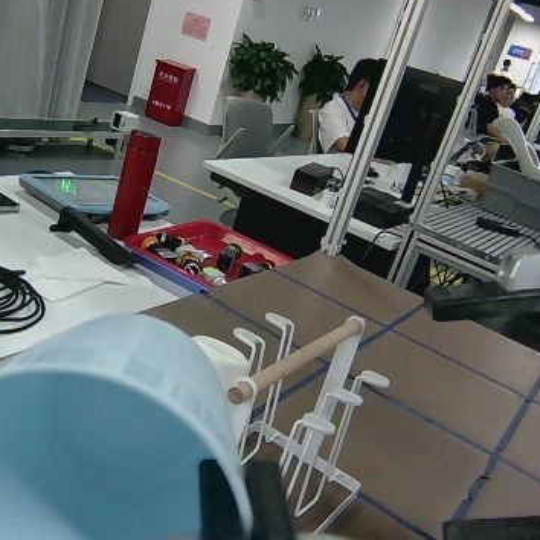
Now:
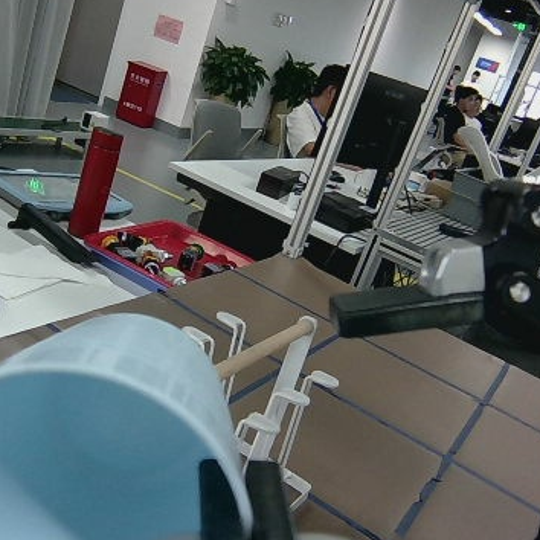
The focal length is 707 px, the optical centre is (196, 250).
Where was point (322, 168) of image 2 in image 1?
[360, 165]
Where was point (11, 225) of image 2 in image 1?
[53, 228]
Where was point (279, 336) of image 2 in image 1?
[329, 336]
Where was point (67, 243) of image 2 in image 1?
[108, 245]
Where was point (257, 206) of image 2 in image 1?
[292, 204]
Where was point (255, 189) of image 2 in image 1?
[289, 187]
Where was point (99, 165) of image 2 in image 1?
[138, 167]
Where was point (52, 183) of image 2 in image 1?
[88, 185]
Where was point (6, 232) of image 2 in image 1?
[49, 236]
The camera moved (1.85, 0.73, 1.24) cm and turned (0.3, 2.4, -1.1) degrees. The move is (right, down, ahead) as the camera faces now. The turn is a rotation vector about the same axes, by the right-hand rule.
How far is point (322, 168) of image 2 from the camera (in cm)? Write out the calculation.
In image 1: (360, 165)
Lens distortion: small
Corrected for the turn = (360, 165) rotated by (-0.3, -2.4, 1.1) degrees = (331, 172)
Shift in x = 331 − 322 = 9 px, too small to triangulate
Depth by eye ≈ 139.1 cm
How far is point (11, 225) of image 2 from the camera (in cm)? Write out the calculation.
In image 1: (53, 228)
Lens distortion: small
Corrected for the turn = (53, 228) rotated by (-0.3, -2.4, 1.1) degrees = (22, 228)
Shift in x = 22 − 11 = 11 px
Pixels from centre = 22 − 196 = -174 px
Depth = (focal length × move right − pixels from centre × move ahead) ÷ shift = (707 × 1.85 − (-174) × 1.24) ÷ 11 = (1307.95 − (-215.76)) ÷ 11 = 1523.71 ÷ 11 = 138.5 cm
